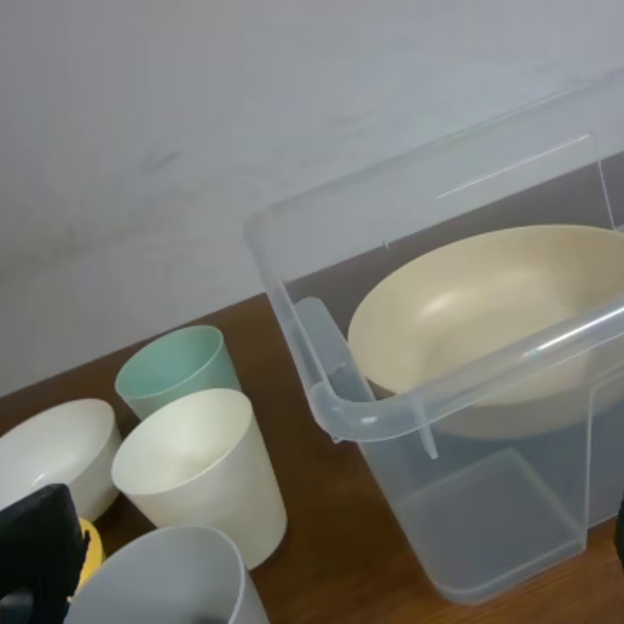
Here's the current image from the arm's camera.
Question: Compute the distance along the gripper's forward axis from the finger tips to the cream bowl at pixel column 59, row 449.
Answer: Approximately 0.277 metres.

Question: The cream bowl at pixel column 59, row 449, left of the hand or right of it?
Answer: I'd say left.

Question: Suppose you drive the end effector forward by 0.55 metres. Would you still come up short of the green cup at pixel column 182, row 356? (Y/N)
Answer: N

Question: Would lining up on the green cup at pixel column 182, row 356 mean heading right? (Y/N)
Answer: N

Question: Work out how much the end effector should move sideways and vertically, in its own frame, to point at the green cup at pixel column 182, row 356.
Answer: You'd move 0.123 metres to the left and 0.132 metres down.

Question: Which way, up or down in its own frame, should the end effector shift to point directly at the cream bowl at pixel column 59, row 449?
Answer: Go down.

